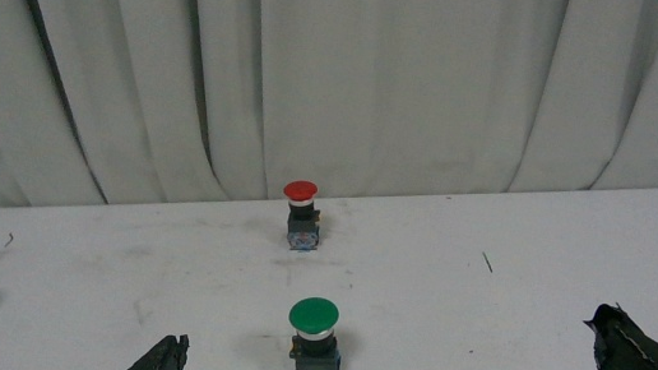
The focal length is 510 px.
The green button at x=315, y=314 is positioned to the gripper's left.
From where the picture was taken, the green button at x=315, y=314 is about 38.5 centimeters away.
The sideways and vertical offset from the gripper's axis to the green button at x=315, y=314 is 1.8 centimeters left and 18.2 centimeters down.
